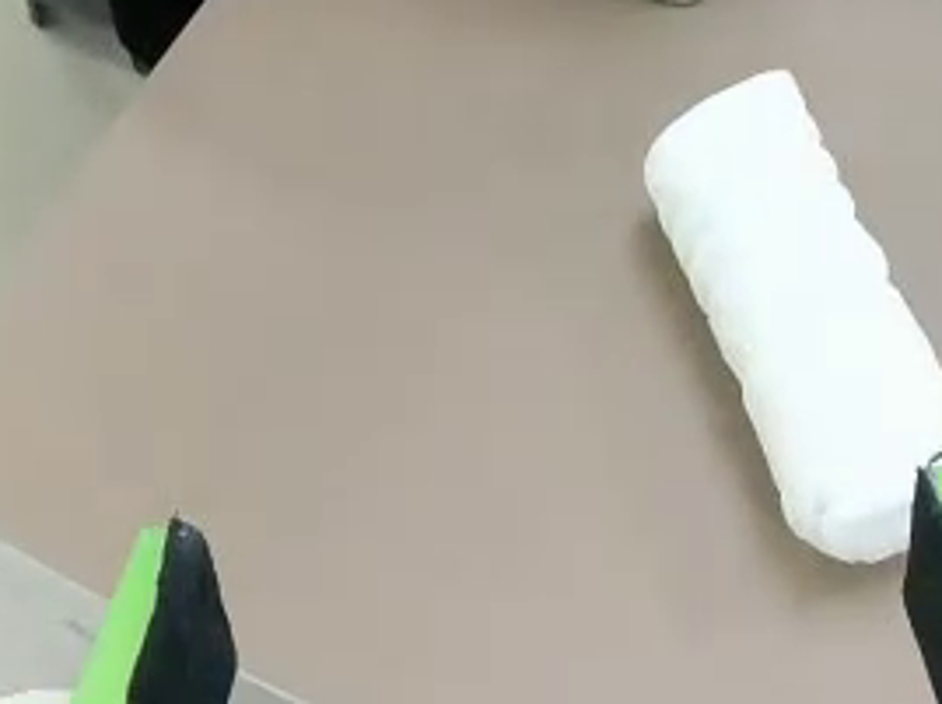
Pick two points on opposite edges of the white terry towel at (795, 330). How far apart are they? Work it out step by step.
Actual size ≈ 8.0 cm
Endpoints: (729, 363), (892, 282)
Size in the image = sqrt((892 - 729)^2 + (363 - 282)^2) = 182 px
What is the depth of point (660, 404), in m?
0.573
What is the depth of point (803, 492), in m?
0.489
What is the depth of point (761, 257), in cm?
53.4
